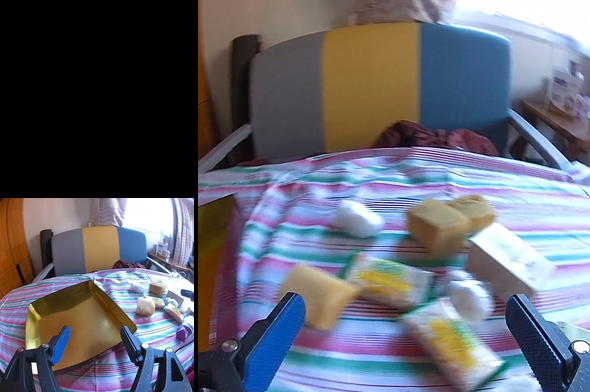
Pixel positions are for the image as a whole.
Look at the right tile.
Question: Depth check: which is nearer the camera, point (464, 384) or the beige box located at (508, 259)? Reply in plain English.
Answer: Point (464, 384).

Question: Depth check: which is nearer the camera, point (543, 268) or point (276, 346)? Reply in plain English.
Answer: Point (276, 346).

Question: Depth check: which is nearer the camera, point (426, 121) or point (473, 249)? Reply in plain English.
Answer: Point (473, 249).

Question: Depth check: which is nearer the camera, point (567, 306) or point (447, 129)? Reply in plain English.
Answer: Point (567, 306).

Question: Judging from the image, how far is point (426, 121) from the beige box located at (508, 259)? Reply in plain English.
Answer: Around 29.7 inches, point to point.

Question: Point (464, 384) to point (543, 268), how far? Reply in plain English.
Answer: Approximately 5.7 inches.

